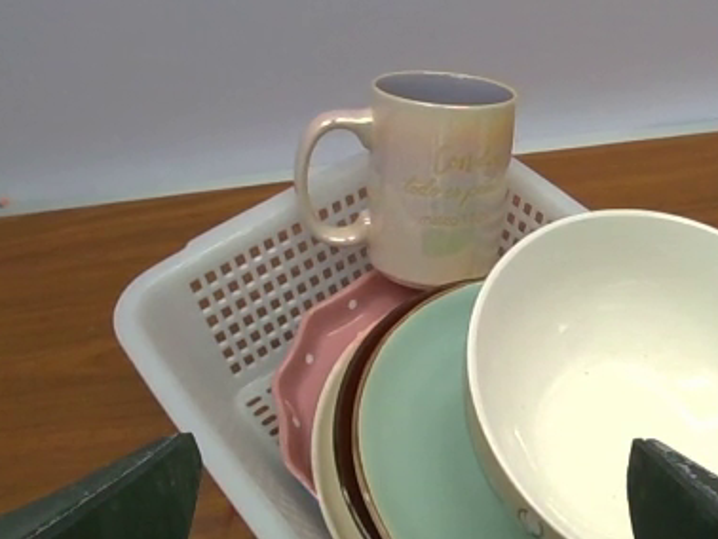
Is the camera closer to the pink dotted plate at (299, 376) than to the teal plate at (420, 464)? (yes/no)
No.

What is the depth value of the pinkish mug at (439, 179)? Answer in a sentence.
In this image, the depth of the pinkish mug at (439, 179) is roughly 0.422 m.

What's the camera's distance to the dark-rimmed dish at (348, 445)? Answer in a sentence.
The camera sees the dark-rimmed dish at (348, 445) at a depth of 0.350 m.

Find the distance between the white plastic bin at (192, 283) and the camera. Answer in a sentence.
From the lens, the white plastic bin at (192, 283) is about 0.454 m away.

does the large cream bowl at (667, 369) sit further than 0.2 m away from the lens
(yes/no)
Yes.

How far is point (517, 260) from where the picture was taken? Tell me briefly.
The photo places point (517, 260) at a depth of 0.329 m.

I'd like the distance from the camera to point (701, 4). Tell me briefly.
By my estimate, point (701, 4) is 0.603 m from the camera.

